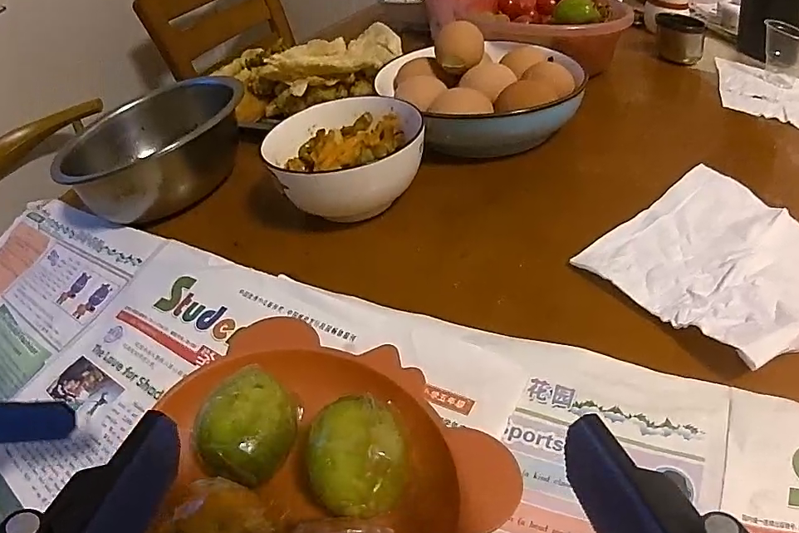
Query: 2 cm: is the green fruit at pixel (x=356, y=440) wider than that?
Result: yes
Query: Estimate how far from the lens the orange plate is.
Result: Approximately 17.5 cm.
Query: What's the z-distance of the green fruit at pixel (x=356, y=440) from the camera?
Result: Close to 18.4 cm.
